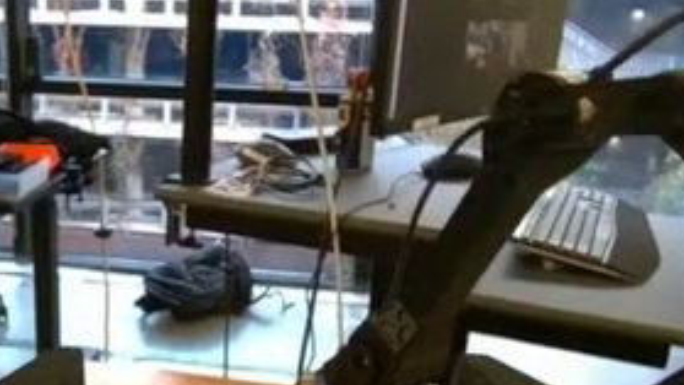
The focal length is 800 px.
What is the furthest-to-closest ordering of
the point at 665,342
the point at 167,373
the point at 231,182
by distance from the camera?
the point at 231,182
the point at 665,342
the point at 167,373

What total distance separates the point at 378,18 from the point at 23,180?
1347 mm

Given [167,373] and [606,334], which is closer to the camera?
[167,373]

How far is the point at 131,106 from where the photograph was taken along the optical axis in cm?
351.1

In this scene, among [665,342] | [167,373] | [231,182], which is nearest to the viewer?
[167,373]

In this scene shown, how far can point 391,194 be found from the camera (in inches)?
49.36

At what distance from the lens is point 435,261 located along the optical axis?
675mm

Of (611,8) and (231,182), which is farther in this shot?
(611,8)

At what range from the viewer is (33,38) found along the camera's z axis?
346.0 cm

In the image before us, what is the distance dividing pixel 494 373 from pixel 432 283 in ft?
1.93

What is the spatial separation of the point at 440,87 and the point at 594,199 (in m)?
0.54

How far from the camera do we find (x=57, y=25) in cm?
345.0

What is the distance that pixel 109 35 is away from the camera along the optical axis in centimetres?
346.7

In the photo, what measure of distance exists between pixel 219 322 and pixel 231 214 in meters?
1.99

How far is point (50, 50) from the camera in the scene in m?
3.47

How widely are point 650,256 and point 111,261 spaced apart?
8.730ft

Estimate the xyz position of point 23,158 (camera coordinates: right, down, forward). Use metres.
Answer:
(-0.877, -0.098, 2.080)

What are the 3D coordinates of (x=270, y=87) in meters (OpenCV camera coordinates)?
(-0.316, -0.444, 3.405)

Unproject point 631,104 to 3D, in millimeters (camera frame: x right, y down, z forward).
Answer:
(181, -55, 555)

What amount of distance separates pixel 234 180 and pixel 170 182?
0.338 feet

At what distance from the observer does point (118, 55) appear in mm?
3481

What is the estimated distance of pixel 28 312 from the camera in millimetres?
3131
